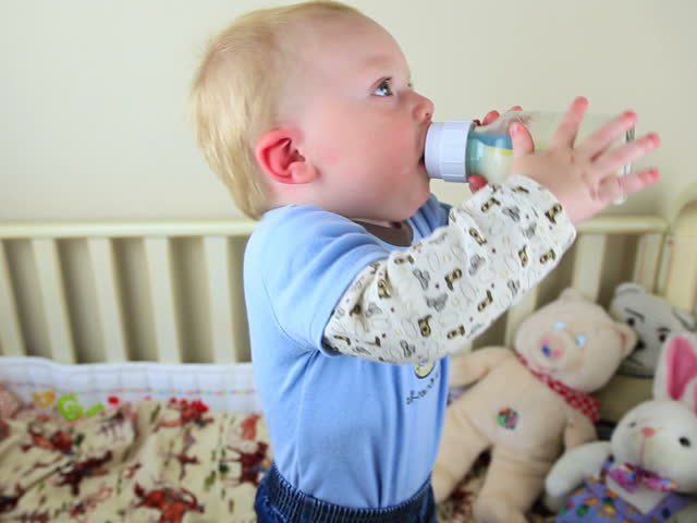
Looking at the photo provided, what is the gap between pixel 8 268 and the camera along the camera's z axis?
1.32m

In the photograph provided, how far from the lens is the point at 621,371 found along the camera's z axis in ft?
4.00

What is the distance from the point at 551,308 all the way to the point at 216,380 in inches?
28.4

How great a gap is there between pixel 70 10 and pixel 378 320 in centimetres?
111

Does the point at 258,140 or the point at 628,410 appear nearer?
the point at 258,140

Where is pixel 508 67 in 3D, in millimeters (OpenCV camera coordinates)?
(299, -366, 1181)

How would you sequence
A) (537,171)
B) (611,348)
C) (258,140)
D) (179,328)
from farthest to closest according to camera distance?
(179,328), (611,348), (258,140), (537,171)

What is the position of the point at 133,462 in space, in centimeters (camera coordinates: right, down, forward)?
(-43, 40, 121)

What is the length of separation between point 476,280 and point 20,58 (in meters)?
1.19

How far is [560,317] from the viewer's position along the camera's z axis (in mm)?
1185

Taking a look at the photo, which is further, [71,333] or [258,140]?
[71,333]

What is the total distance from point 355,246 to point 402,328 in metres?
0.08

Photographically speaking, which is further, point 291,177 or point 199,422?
point 199,422

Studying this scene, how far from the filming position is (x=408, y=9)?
117 centimetres

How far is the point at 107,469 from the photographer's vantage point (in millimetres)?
1202

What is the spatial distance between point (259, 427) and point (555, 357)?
2.00 ft

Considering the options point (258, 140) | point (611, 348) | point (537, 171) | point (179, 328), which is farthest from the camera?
point (179, 328)

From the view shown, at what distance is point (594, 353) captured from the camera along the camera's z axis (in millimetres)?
1130

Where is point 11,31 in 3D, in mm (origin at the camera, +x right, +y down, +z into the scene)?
(-684, -468, 1204)

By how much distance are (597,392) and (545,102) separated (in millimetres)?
573

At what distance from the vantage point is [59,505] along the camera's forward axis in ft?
3.63

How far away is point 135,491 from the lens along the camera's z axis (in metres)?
1.13

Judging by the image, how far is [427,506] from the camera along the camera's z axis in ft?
2.53
